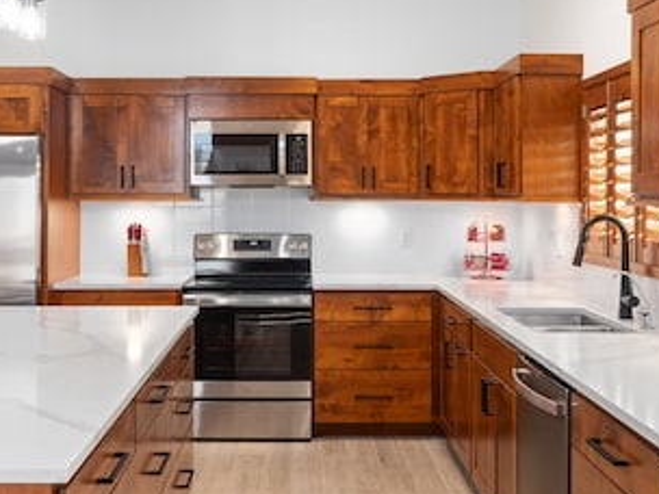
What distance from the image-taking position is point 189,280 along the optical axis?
507cm

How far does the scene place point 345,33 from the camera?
5272 millimetres

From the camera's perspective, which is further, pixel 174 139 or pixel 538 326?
pixel 174 139

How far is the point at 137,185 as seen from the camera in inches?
196

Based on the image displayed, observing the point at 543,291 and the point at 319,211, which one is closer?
the point at 543,291

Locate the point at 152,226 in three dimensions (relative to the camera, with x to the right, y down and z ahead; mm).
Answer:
(-1145, -138, 5292)

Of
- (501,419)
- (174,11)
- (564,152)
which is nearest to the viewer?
(501,419)

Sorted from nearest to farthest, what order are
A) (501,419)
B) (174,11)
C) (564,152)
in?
1. (501,419)
2. (564,152)
3. (174,11)

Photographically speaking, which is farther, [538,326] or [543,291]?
[543,291]

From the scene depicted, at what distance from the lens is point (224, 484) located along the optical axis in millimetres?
4087

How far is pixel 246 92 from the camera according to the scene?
4951 millimetres

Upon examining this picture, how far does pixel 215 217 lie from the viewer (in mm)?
5295

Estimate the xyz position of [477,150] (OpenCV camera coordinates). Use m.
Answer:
(0.87, -0.57, 4.85)

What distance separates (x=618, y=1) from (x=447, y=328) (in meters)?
1.87

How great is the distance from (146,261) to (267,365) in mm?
1126

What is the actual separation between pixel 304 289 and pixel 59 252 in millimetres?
1477

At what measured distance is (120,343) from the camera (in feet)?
9.06

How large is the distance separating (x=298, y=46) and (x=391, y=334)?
195 cm

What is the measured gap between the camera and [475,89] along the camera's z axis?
15.8ft

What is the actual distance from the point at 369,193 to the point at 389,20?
1.18m

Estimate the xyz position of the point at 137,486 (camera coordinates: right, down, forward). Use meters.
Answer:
(-0.54, 0.67, 2.36)

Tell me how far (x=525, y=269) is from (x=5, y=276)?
3.12 m

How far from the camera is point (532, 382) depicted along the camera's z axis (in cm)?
276
